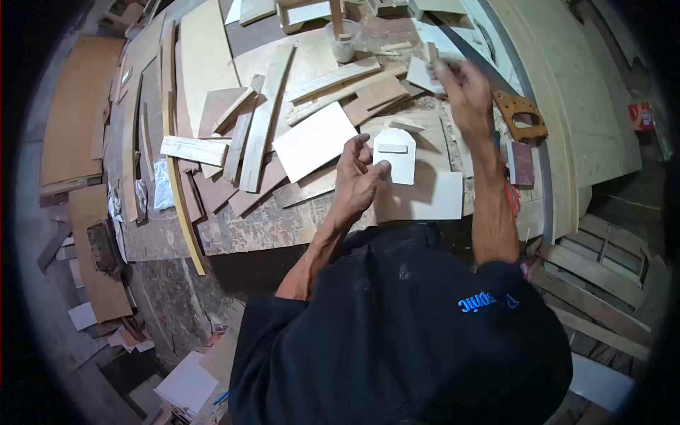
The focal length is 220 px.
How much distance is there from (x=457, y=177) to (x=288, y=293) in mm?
397

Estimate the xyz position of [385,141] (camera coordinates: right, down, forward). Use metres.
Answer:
(0.060, -0.111, 0.331)

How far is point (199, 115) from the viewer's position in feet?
1.35

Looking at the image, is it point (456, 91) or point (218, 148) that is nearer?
point (456, 91)

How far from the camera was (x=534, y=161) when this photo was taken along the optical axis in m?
0.41

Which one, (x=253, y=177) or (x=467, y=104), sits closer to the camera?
(x=467, y=104)

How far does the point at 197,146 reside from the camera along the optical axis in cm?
41.1

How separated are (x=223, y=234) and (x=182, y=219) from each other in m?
0.14

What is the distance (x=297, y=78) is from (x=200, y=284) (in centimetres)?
197.9

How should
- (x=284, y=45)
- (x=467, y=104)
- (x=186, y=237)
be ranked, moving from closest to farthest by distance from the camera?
1. (x=467, y=104)
2. (x=284, y=45)
3. (x=186, y=237)

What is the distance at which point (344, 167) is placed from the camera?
313 millimetres

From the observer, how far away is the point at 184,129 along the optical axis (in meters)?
0.42

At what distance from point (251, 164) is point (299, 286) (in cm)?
27.4

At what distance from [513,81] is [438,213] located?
0.45 meters

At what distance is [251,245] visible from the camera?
1.595ft

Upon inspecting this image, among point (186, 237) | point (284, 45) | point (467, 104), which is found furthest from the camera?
point (186, 237)

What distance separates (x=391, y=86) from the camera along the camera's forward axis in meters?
0.38

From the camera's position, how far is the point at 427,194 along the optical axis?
41.9 centimetres

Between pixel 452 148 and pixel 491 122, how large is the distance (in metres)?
0.22

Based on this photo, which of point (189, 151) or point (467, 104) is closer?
point (467, 104)

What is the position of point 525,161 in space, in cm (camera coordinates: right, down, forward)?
(42.6, -11.8, 38.0)

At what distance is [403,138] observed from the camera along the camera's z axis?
322 mm

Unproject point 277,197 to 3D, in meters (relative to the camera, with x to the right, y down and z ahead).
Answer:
(-0.151, -0.029, 0.454)
